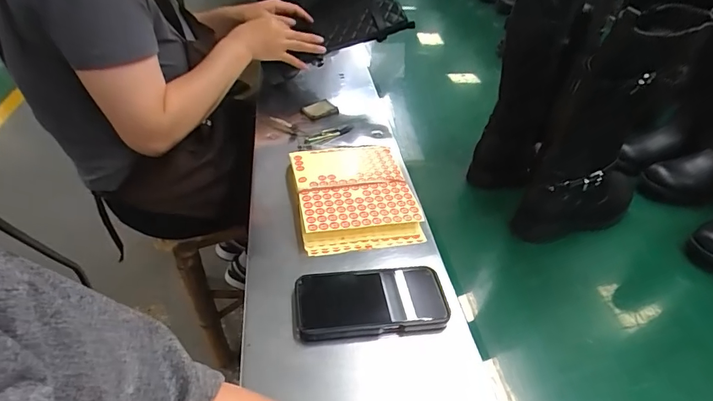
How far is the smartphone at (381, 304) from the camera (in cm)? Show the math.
Opposite edges: (293, 310), (445, 297)
Real size across the line of sight ≈ 17.2 cm
Size in the image = sqrt((445 - 293)^2 + (310 - 297)^2) = 153 px
Focal length ≈ 430 px
Depth = focal length * real size / size in the image = 430 * 17.2 / 153 = 48.3 cm
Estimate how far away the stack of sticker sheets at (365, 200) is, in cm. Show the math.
Opposite edges: (294, 200), (417, 200)
Real size across the line of sight ≈ 17.7 cm
Size in the image = 417 - 294 = 123 px
Depth = focal length * real size / size in the image = 430 * 17.7 / 123 = 61.9 cm
